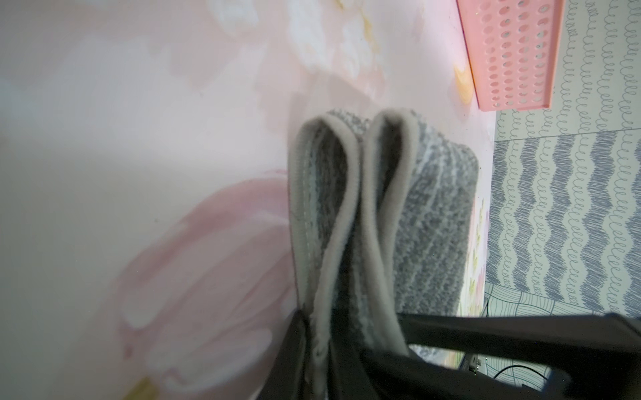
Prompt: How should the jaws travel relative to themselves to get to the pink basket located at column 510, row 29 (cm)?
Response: Go 21.6 cm to the right, 12.9 cm up and 23.8 cm forward.

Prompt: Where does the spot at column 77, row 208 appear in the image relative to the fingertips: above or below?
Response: The spot at column 77, row 208 appears above the fingertips in the image.

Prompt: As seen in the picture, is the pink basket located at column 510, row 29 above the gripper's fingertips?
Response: Yes.

